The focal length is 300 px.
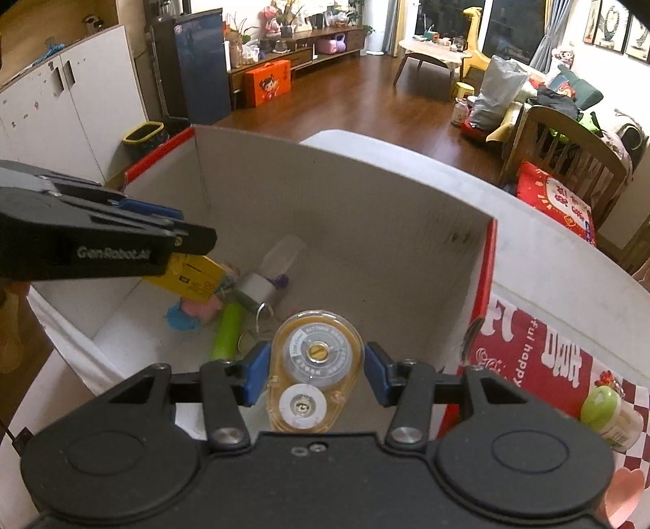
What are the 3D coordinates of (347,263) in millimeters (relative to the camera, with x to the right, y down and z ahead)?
(27, -15, 286)

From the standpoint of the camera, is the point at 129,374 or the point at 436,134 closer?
the point at 129,374

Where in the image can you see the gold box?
(191, 280)

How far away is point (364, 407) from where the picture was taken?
21.0 centimetres

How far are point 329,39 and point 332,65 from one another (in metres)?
0.349

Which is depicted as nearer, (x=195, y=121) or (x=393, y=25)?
(x=195, y=121)

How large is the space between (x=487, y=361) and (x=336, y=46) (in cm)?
364.2

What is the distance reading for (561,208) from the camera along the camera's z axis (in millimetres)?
677

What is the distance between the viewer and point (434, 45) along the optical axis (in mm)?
2412

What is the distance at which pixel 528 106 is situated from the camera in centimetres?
114.0

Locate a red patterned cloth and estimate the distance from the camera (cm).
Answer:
(540, 366), 22.5 cm

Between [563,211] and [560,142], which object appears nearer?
[563,211]

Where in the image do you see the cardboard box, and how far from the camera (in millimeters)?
(345, 211), 246 millimeters

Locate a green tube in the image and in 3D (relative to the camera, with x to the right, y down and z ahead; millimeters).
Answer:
[228, 332], at (-71, 41, 229)

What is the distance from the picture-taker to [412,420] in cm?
6.3

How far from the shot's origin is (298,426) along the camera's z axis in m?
0.127

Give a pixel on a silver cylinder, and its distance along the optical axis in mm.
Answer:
(256, 291), 230 mm

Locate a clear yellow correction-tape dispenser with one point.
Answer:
[315,366]

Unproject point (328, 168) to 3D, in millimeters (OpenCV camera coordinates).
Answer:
(7, -86, 225)

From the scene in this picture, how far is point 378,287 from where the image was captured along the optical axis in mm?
271

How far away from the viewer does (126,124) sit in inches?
52.58

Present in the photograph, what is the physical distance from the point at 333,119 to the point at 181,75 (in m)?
1.116

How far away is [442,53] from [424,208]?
10.644ft
